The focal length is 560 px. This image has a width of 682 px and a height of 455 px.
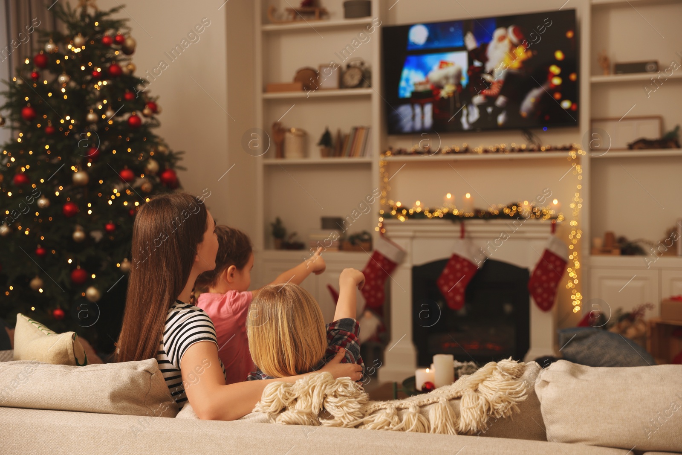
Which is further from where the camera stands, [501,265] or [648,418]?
[501,265]

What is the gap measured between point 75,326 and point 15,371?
1857mm

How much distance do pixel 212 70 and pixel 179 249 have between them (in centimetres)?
284

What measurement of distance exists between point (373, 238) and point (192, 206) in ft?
9.11

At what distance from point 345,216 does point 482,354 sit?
1461 millimetres

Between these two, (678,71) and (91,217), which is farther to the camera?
(678,71)

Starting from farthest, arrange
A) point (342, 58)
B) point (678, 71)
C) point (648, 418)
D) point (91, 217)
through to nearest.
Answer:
point (342, 58), point (678, 71), point (91, 217), point (648, 418)

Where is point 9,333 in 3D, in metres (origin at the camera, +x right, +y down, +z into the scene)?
(-1.29, 0.41, 2.16)

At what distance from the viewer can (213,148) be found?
12.9 ft

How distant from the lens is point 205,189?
3.94 m

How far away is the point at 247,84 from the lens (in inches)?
167

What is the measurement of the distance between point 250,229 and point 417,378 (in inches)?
96.7

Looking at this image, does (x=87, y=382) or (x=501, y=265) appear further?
(x=501, y=265)

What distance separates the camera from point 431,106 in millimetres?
4008

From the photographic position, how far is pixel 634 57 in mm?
3807

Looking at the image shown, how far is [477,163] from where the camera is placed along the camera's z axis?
4.12m

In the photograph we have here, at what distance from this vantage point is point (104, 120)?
119 inches

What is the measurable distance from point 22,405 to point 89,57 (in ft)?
7.81

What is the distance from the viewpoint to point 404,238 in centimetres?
385

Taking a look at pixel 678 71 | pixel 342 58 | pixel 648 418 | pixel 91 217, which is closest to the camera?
pixel 648 418

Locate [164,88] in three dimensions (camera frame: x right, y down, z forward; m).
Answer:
(-1.26, -0.99, 3.98)

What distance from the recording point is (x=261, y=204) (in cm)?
432

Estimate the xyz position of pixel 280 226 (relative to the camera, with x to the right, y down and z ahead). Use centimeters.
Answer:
(-48, -1, 443)
